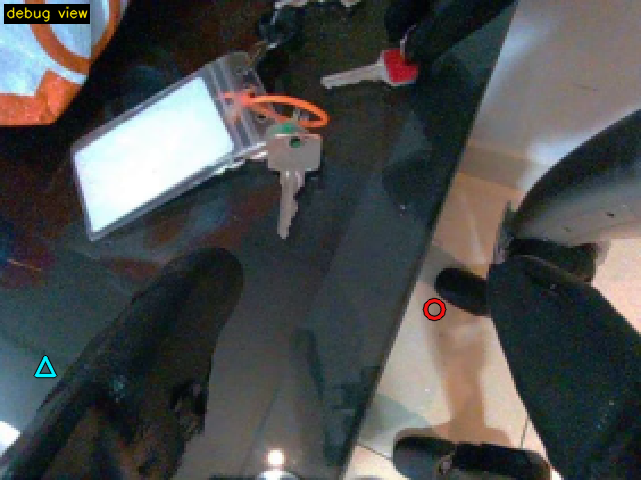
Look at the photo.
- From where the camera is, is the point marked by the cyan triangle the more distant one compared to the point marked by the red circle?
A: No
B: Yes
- A: No
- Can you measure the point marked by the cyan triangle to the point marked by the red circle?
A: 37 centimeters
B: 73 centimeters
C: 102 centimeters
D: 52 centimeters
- B: 73 centimeters
